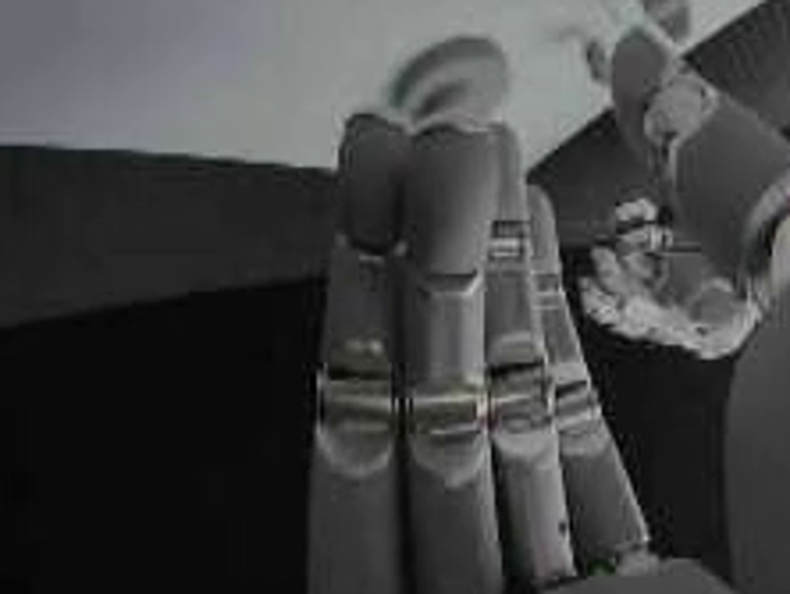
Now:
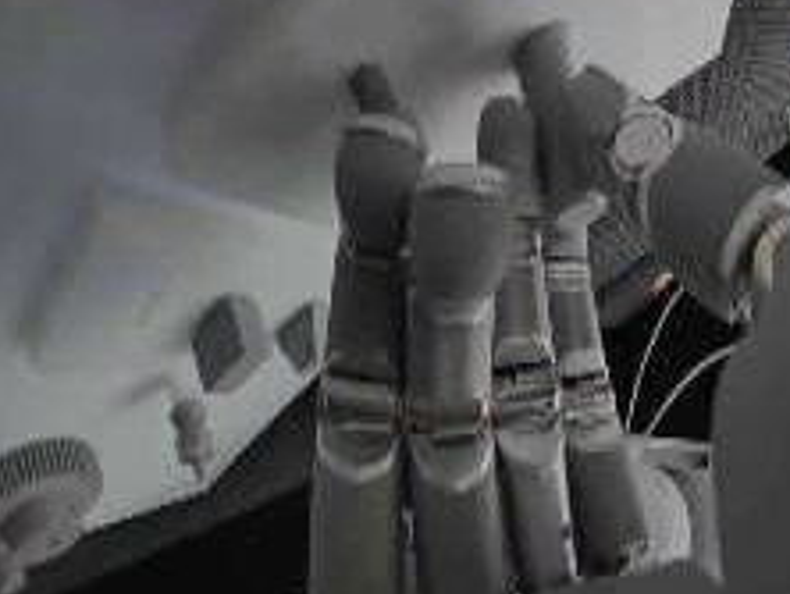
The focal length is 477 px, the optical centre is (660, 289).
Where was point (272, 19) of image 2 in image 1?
out of view
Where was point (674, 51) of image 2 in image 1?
out of view
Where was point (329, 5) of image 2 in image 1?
out of view
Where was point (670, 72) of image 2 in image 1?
out of view
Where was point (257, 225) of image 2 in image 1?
out of view
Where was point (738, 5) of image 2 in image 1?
out of view
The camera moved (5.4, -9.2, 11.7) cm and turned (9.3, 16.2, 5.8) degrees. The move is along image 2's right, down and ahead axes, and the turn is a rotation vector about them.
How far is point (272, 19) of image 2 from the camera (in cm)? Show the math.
In image 1: out of view, so can't triangulate
Depth ≈ 6.6 cm
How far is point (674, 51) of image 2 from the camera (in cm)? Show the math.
In image 1: out of view, so can't triangulate
Depth ≈ 20.1 cm
